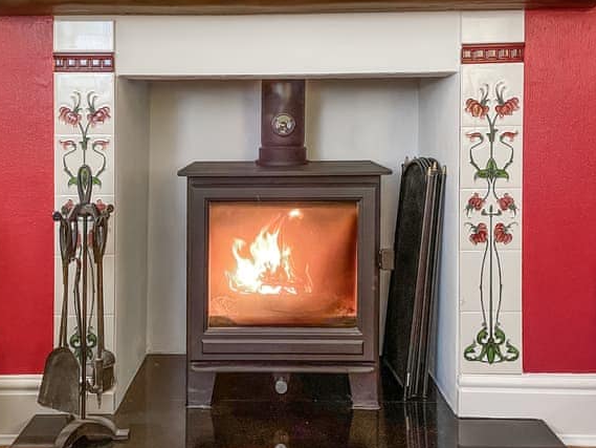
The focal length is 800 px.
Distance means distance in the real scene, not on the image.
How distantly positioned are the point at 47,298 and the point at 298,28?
101cm

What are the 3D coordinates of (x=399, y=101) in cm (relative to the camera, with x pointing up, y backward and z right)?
(41, -265, 34)

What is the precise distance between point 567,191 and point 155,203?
1.30 metres

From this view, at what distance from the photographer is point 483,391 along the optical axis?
86.6 inches

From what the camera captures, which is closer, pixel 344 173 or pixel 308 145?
pixel 344 173

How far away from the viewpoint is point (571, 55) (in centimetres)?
216

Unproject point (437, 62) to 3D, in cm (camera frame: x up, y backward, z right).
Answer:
(43, -216, 37)

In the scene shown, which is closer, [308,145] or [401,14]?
[401,14]

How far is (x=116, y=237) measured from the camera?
2.21m

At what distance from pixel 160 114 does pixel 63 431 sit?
111 centimetres

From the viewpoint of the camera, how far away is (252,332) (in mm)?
2228

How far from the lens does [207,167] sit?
2296 millimetres

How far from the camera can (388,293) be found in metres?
2.67

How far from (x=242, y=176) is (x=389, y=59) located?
0.51 meters

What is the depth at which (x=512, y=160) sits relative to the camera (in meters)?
2.17

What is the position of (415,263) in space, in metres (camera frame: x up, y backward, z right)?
(-0.11, -2.31, 0.34)

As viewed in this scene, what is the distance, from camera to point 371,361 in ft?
7.25

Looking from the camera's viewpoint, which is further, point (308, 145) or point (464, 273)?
point (308, 145)

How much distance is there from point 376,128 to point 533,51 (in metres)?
0.64

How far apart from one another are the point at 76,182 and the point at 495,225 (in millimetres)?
1144

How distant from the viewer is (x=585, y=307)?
221 cm
